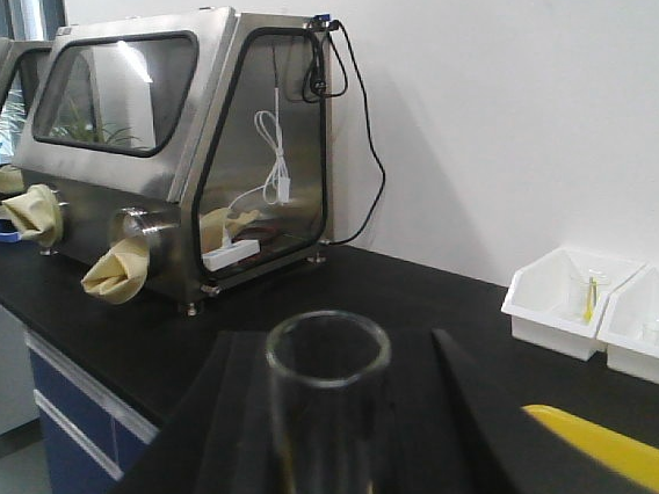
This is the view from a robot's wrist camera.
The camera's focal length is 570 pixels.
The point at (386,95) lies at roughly 133.2 centimetres from the camera.
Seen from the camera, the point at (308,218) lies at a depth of 135.8 centimetres.
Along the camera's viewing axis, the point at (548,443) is 7.8 centimetres out.
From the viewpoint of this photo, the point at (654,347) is 84.4 centimetres away.
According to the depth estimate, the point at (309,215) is 135.8 centimetres from the camera.
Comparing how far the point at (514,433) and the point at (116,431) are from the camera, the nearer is the point at (514,433).
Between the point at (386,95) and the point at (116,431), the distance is 90.1 centimetres.
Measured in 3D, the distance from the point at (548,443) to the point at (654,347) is 89.2 centimetres.
